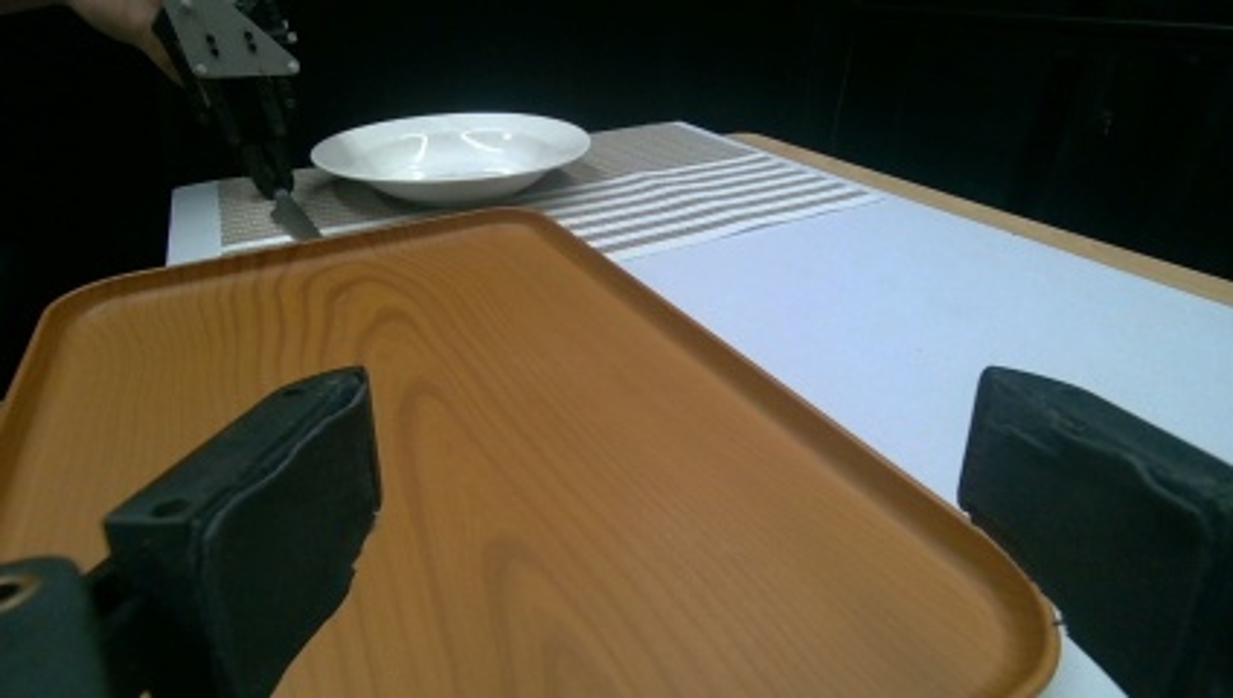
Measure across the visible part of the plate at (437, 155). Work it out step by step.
Real span ≈ 19.9 cm
Edges: (312, 158), (577, 158)
Span in pixels = 577 − 312 = 265 px
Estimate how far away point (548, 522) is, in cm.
20.6
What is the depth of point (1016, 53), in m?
1.016
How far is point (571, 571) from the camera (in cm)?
19.0
